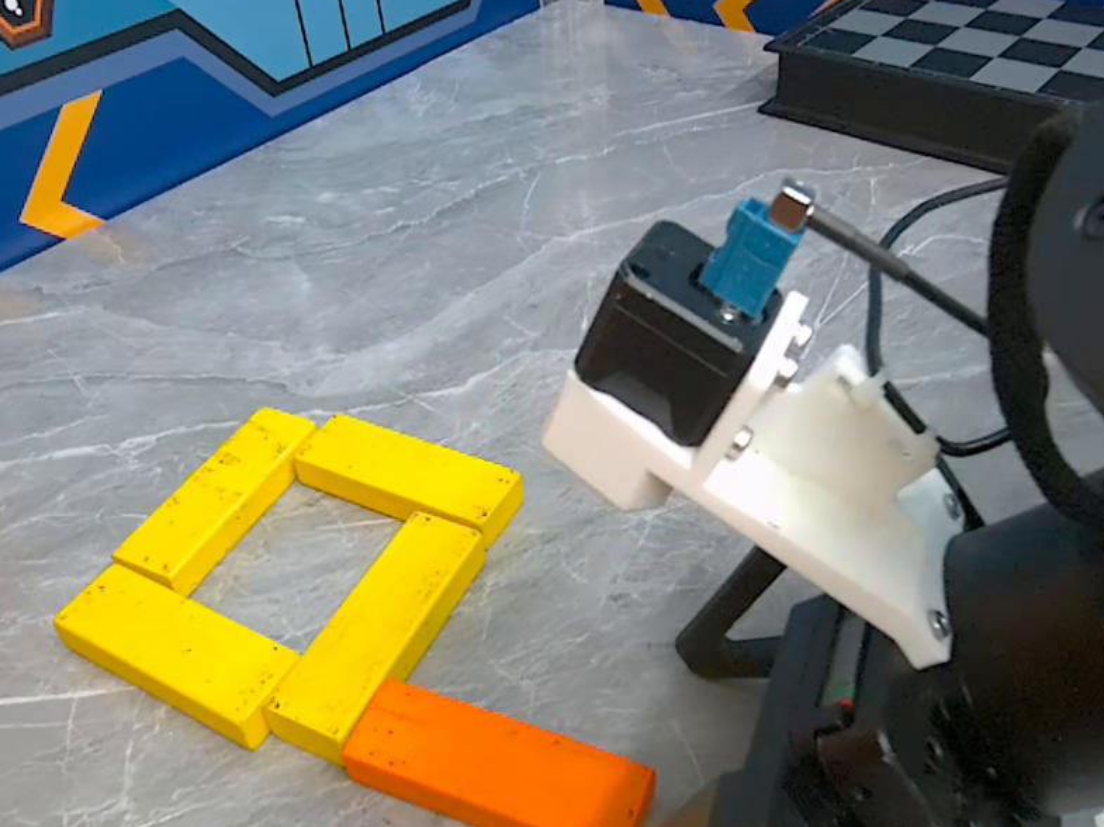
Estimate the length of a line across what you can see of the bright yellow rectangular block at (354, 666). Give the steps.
Physical span ≈ 9.4 cm
Edge pixels: (295, 745), (461, 523)
Span in the image = √((461 - 295)² + (745 - 523)²) = 277 px
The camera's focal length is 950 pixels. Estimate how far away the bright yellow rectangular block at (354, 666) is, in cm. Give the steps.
Distance = focal length × physical span / span in the image = 950 × 9.4 / 277 = 32.2 cm
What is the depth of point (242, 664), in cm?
31.1
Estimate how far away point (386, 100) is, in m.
0.680
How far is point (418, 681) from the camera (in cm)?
31.9
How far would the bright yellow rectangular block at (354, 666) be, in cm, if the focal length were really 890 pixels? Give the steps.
Distance = focal length × physical span / span in the image = 890 × 9.4 / 277 = 30.2 cm
